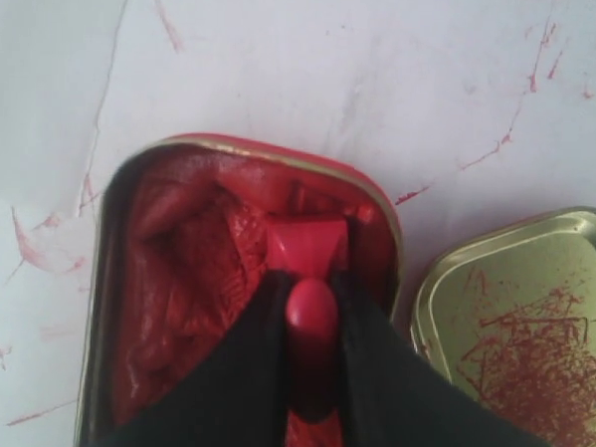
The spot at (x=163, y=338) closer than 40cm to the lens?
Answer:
Yes.
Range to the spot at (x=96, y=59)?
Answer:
15.6cm.
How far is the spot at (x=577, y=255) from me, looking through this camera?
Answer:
17.2cm.
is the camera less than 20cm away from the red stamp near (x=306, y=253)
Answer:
Yes.
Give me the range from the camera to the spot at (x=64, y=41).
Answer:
15.5cm.
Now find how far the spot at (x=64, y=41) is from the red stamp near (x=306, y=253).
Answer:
10.8cm.
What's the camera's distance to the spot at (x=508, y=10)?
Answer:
16.1cm.
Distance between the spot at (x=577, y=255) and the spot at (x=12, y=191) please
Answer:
19.1cm.
